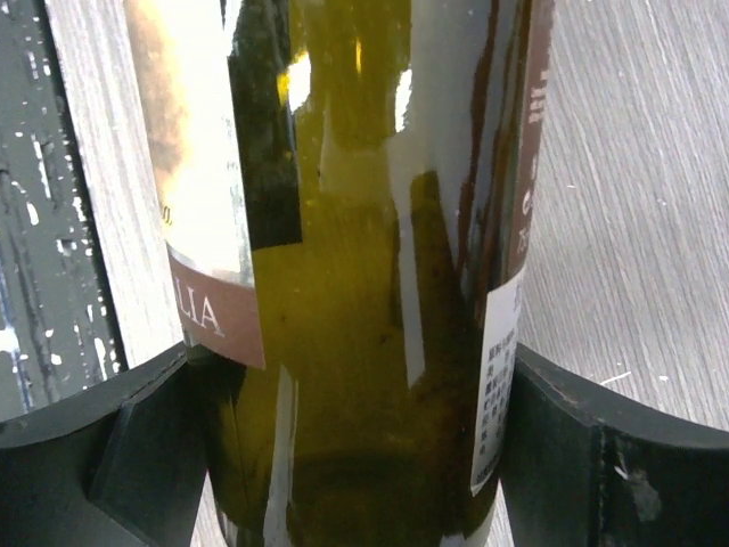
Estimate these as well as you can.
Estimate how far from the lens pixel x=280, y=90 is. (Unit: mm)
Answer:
73
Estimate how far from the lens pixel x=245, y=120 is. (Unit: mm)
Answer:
77
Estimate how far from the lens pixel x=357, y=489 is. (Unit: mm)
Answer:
94
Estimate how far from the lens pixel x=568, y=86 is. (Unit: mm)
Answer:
269
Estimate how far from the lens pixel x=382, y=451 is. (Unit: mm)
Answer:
91
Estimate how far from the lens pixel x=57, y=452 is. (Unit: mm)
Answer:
68
